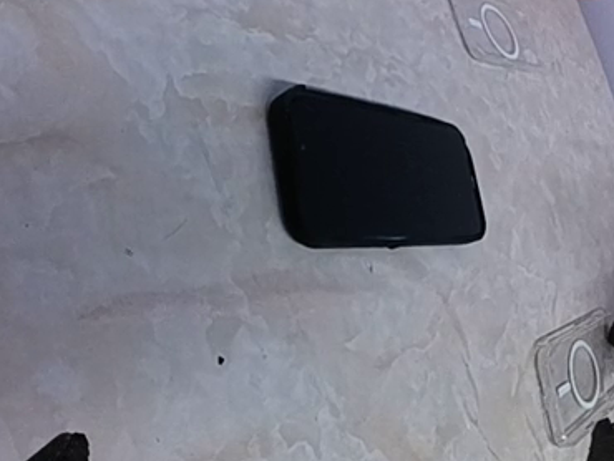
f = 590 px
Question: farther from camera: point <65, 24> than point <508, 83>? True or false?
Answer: false

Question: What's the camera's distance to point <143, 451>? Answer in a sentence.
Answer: That's 19.0 cm.

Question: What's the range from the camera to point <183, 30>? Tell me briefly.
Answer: Somewhere near 24.6 cm.

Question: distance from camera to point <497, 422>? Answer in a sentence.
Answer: The depth is 32.7 cm.

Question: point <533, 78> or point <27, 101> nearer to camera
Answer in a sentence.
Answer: I'd say point <27, 101>.

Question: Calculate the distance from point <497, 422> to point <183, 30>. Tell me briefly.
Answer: approx 27.7 cm

